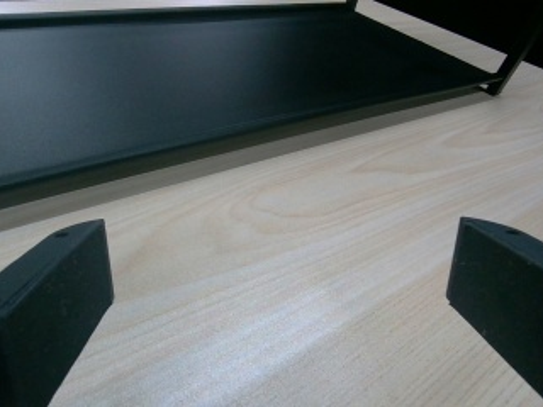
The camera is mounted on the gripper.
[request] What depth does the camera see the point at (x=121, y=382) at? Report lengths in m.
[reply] about 0.149 m
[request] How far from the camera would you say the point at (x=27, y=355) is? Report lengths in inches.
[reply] about 2.4 in
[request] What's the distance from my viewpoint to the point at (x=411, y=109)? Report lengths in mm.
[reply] about 394 mm
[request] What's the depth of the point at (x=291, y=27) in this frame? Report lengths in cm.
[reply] about 49.4 cm
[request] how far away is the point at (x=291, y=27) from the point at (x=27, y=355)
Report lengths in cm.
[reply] about 51.1 cm
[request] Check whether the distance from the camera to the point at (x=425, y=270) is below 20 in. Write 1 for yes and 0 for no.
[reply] 1
